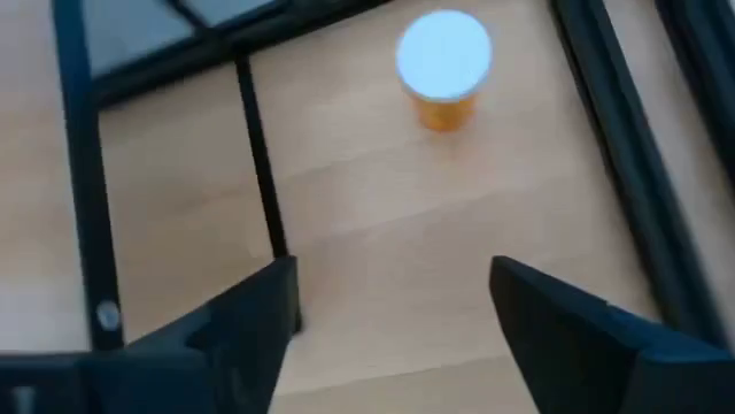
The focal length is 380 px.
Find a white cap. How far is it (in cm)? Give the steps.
Pixel: (445, 46)
Edges: (396, 55), (490, 55)
Span in the image = 490 − 396 = 94 px
True span ≈ 4.5 cm
Depth = focal length × true span / span in the image = 380 × 4.5 / 94 = 18.2 cm
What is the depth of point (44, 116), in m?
0.32
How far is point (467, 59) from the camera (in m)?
0.18
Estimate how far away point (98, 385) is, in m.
0.04
